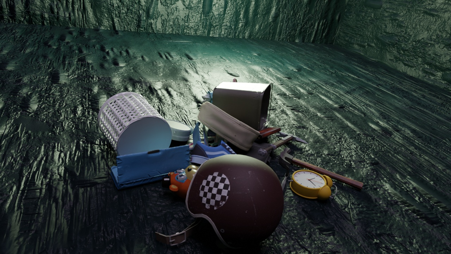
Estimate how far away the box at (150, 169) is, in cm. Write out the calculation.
Edges: (110, 173), (189, 161)
Actual span ≈ 24.4 cm
Apparent span = √((189 − 110)² + (173 − 161)²) = 80 px
Focal length ≈ 320 px
Depth = focal length × actual span ÷ apparent span = 320 × 24.4 ÷ 80 = 97.6 cm
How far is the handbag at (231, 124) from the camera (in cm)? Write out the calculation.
Edges: (199, 110), (254, 142)
Actual span ≈ 23.5 cm
Apparent span = √((254 − 199)² + (142 − 110)²) = 64 px
Depth = focal length × actual span ÷ apparent span = 320 × 23.5 ÷ 64 = 117.5 cm
